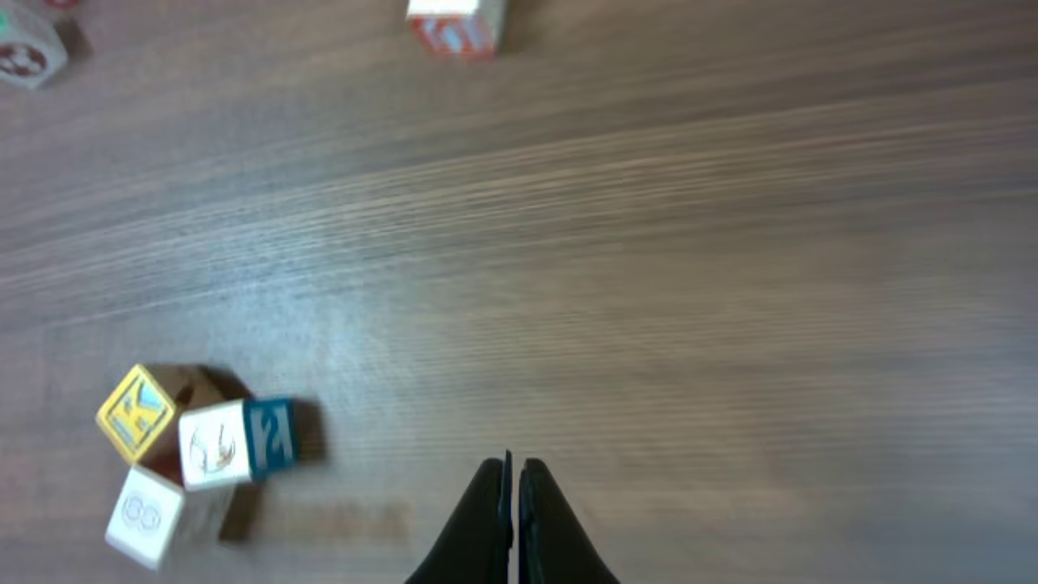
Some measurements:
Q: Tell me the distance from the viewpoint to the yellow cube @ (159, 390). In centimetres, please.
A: Estimated at 21.1 cm.
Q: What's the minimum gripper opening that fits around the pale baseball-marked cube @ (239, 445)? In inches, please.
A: 1.2 in, roughly.
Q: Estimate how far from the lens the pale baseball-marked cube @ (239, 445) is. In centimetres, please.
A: Maybe 20.0 cm.
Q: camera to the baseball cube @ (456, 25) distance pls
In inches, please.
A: Around 8.3 in.
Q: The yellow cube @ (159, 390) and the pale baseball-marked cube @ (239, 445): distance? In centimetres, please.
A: Around 4.4 cm, point to point.
